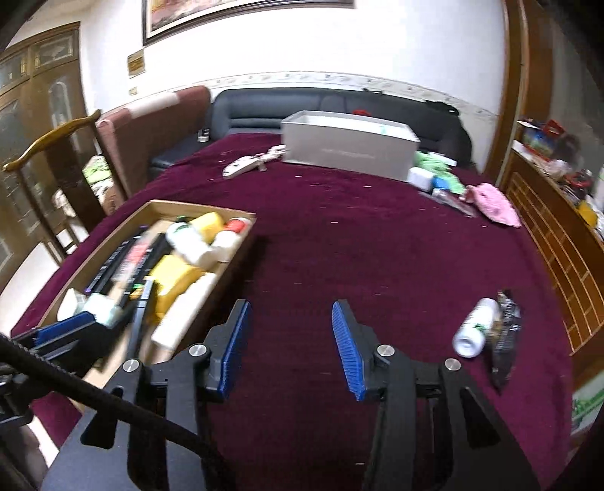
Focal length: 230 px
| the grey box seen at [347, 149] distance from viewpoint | 44.4 centimetres. |
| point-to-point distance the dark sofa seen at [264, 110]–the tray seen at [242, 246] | 141.3 centimetres. |
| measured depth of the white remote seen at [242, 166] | 46.7 centimetres. |
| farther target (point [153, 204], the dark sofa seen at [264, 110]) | The dark sofa seen at [264, 110]. |
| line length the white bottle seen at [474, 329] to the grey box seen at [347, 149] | 40.2 centimetres. |
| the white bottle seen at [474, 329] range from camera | 17.3 centimetres. |
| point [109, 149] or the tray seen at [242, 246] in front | The tray seen at [242, 246]. |
